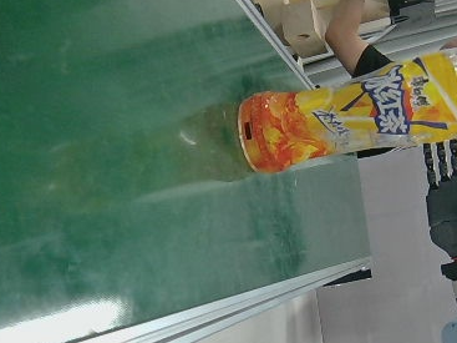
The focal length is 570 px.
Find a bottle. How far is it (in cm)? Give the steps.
Position in the image: (436, 96)
Edge pixels: (377, 72), (394, 147)
Apparent size = sqrt((394 - 377)^2 + (147 - 72)^2) = 77 px
Physical size ≈ 6.4 cm
Depth = focal length * physical size / apparent size = 570 * 6.4 / 77 = 47.4 cm
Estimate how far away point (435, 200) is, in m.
1.19
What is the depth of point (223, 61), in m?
0.44
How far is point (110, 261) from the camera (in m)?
0.24
